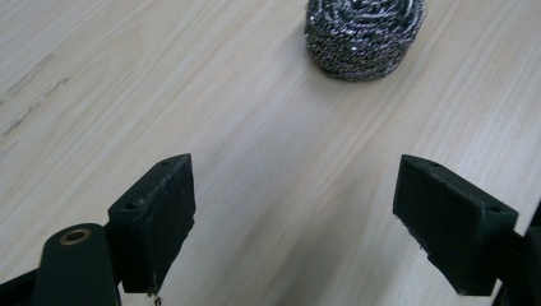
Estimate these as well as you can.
The picture puts the point at (45, 42) at a depth of 0.198 meters.
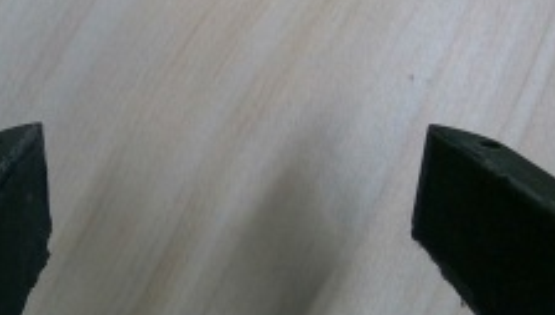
The picture puts the point at (6, 231) at a depth of 0.073 meters.
